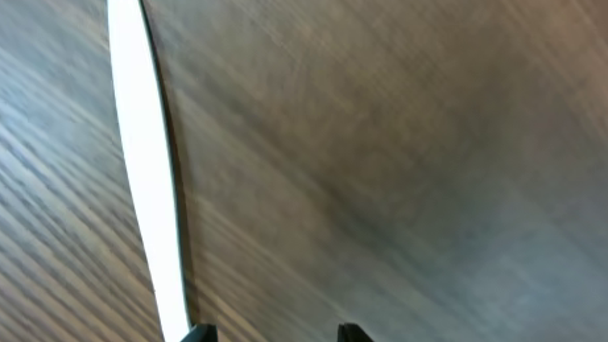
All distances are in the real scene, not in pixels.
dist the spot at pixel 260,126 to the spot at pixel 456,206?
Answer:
around 6.5 cm
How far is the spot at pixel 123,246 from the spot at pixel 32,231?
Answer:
around 3.0 cm
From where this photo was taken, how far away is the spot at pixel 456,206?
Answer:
around 13.4 cm
